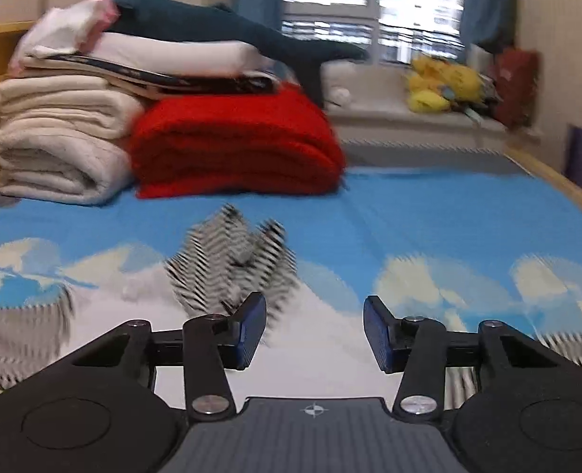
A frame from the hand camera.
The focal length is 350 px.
(1) Which is farther out, the surface at [88, 225] or the surface at [446, 120]?
Solution: The surface at [446, 120] is farther.
(2) How far does the surface at [507, 68] sit from the surface at [122, 134]?
Solution: About 1536 mm, straight-line.
(3) Please compare the surface at [172, 201] and the surface at [366, 85] and say which is nearer to the camera.
Solution: Pretty sure it's the surface at [172, 201].
(4) At what distance from the camera does the surface at [204, 201] appear?
Solution: 885 mm or so.
(5) Need the farther of the surface at [122, 134] and the surface at [507, 68] from the camera.
Solution: the surface at [507, 68]
(6) Not the pixel distance, the real one: how far is the surface at [88, 225] from the surface at [446, 120]?
Solution: Approximately 1320 mm.
